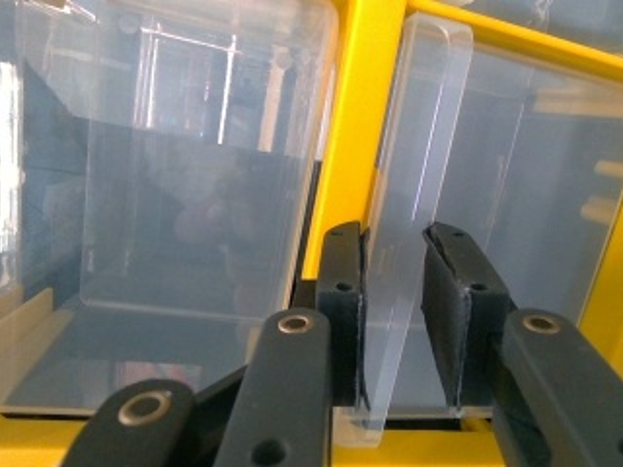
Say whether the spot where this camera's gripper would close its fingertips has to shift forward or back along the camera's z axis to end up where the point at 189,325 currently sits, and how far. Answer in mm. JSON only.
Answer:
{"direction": "forward", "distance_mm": 64}

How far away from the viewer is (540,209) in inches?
4.97

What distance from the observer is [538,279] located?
124mm

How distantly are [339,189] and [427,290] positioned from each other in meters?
0.03

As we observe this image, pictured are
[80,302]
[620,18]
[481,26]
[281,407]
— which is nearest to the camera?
[281,407]

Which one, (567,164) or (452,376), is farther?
(567,164)

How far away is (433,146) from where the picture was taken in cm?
8.6

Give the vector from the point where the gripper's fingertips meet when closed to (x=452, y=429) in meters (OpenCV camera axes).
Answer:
(0.025, 0.055, 0.018)

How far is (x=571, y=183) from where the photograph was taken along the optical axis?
123 mm

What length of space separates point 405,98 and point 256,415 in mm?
69

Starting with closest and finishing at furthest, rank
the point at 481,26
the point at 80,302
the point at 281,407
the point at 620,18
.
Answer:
the point at 281,407 < the point at 481,26 < the point at 620,18 < the point at 80,302

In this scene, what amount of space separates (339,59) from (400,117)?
24 millimetres

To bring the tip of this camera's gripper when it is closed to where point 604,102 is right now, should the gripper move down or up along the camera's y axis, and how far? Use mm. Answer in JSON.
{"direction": "up", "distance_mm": 46}

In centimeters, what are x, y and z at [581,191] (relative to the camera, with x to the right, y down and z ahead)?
(8.4, -1.3, 12.3)

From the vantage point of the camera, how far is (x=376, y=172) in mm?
92

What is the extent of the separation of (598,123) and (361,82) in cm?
7.6

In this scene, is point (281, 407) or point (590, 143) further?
point (590, 143)

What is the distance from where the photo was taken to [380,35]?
0.10m

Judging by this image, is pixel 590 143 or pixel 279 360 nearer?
pixel 279 360

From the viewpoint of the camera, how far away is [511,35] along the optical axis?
100 mm

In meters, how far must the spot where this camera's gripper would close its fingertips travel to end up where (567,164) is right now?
0.07

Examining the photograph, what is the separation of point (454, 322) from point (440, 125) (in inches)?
1.57

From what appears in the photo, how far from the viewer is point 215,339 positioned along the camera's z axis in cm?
17.7

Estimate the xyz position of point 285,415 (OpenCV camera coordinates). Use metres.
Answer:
(-0.003, 0.022, 0.052)

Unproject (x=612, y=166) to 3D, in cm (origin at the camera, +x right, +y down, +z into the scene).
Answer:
(9.2, -2.1, 12.1)

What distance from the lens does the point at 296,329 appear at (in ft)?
0.23
